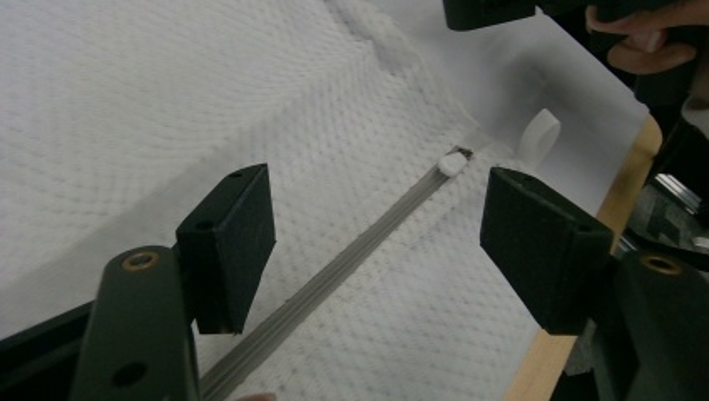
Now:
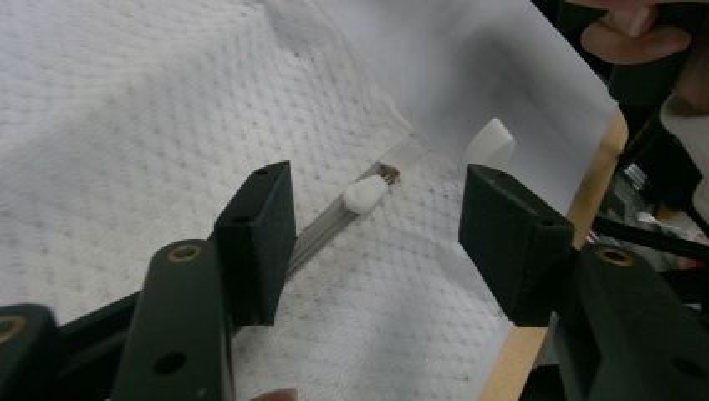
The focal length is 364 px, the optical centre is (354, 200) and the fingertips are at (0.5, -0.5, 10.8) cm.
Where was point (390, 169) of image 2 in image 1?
[466, 151]
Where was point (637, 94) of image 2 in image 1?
[659, 95]
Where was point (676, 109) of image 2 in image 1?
[694, 106]
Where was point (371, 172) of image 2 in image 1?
[454, 151]
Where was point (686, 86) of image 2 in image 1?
[700, 87]
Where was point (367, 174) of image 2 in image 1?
[451, 152]
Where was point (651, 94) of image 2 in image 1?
[671, 95]
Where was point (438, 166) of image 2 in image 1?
[500, 150]
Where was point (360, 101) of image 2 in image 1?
[440, 105]
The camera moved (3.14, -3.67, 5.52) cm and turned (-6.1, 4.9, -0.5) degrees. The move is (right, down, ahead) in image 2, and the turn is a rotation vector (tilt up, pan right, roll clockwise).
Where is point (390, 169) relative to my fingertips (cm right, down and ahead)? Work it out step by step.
Match in image 1: (466, 151)
Lens distortion: small
With the camera's turn undone = (466, 151) rotated by (6.1, -4.9, 0.5) degrees = (435, 113)
Shift in y = 113 - 169 = -56 px
Pixels from centre = 113 - 200 = -87 px
Depth = (focal length * move down - pixels from centre * move ahead) / shift = (364 * (-3.67) - (-87) * 5.52) / (-56) = (-1335.88 - (-480.24)) / (-56) = -855.64 / (-56) = 15.3 cm
Right of the camera = (x - centre x) * depth / focal length = (390 - 354) * 15.3 / 364 = 1.5 cm
Down from the camera = (y - centre y) * depth / focal length = (169 - 200) * 15.3 / 364 = -1.3 cm
Offset = (right, down, depth) - fingertips = (1.5, -1.3, 15.3) - (0.5, -0.5, 10.8) = (1.0, -0.8, 4.5) cm
Would closing now pinch that exact spot? no
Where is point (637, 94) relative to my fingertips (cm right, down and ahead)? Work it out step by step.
Match in image 1: (659, 95)
Lens distortion: small
With the camera's turn undone = (659, 95) rotated by (6.1, -4.9, 0.5) degrees = (620, 62)
Shift in y = 62 - 94 = -32 px
Pixels from centre = 62 - 200 = -138 px
Depth = (focal length * move down - pixels from centre * move ahead) / shift = (364 * (-3.67) - (-138) * 5.52) / (-32) = (-1335.88 - (-761.76)) / (-32) = -574.12 / (-32) = 17.9 cm
Right of the camera ≈ 14.1 cm
Down from the camera ≈ -5.3 cm
Offset = (right, down, depth) - fingertips = (14.1, -5.3, 17.9) - (0.5, -0.5, 10.8) = (13.6, -4.8, 7.1) cm
Would closing now pinch that exact spot? no
